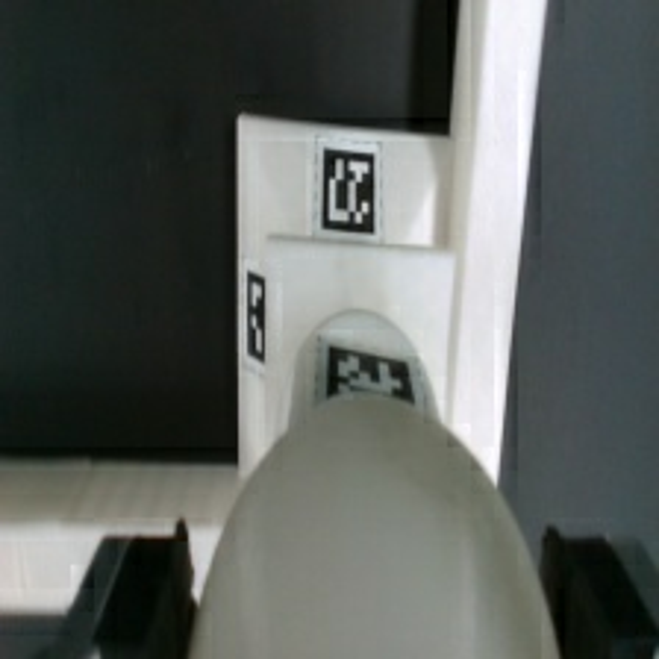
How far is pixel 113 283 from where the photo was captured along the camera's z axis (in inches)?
7.61

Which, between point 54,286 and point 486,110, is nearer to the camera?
point 486,110

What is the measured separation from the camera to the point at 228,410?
8.09 inches

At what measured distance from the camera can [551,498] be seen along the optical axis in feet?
0.737

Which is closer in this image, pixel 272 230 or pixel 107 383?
pixel 272 230

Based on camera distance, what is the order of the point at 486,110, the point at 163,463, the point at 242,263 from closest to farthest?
1. the point at 486,110
2. the point at 242,263
3. the point at 163,463

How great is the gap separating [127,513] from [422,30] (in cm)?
15.9

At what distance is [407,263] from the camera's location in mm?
135

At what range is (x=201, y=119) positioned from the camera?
7.29 inches

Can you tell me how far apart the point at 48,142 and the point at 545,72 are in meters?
0.200

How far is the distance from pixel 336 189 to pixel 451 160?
0.047 metres

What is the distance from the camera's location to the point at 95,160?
18.5cm

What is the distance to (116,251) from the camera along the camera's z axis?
19.1 centimetres

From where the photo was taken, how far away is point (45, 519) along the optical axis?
179mm

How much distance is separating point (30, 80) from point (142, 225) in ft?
0.164

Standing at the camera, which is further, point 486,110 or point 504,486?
point 504,486

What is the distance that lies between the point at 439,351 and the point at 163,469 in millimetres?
128

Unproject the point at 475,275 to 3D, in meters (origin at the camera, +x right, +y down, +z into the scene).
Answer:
(0.052, -0.010, 0.172)

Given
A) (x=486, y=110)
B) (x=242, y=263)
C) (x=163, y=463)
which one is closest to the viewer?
(x=486, y=110)

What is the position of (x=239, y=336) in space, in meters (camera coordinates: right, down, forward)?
(-0.039, 0.003, 0.190)

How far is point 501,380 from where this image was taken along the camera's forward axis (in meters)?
0.180

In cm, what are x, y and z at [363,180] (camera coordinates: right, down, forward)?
(1.1, -3.1, 17.7)

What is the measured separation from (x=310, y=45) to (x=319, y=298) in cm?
7.6
